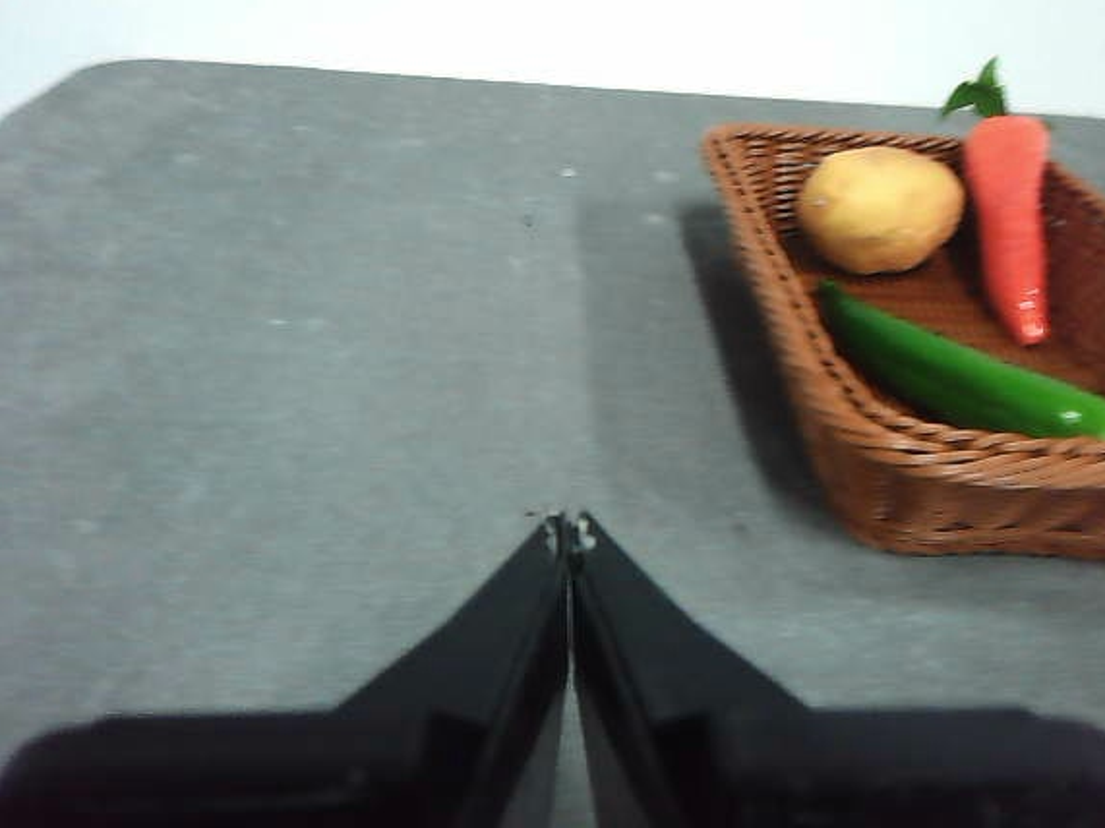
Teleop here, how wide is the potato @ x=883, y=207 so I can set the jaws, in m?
I'd put it at 0.082 metres.

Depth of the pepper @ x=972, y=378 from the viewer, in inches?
It's roughly 12.8 inches from the lens.

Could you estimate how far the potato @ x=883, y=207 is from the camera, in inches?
Close to 16.1 inches.

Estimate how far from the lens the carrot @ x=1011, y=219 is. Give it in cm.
I'd say 42.8 centimetres.

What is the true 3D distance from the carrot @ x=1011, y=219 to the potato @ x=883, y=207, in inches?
Around 2.8 inches, point to point.

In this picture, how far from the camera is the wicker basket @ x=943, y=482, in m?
Roughly 0.247 metres.

